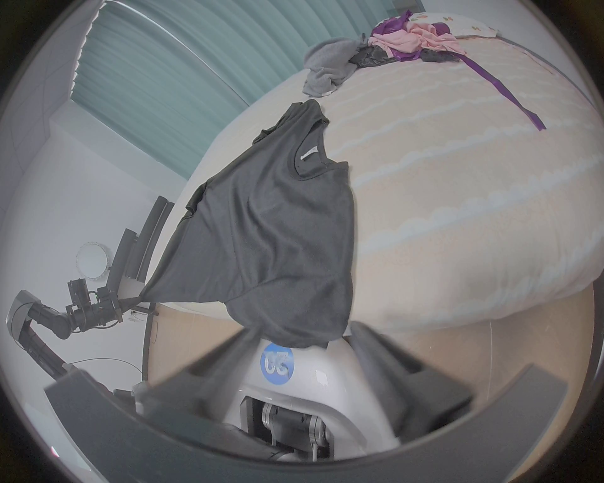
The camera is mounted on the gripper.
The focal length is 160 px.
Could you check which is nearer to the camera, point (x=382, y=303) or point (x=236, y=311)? point (x=382, y=303)
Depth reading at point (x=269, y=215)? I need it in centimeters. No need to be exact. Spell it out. twenty-three centimetres
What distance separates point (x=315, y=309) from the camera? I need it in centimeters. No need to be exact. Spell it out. fourteen centimetres
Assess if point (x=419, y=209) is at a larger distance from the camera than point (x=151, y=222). no
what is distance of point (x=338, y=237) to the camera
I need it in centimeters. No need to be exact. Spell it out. fifteen centimetres
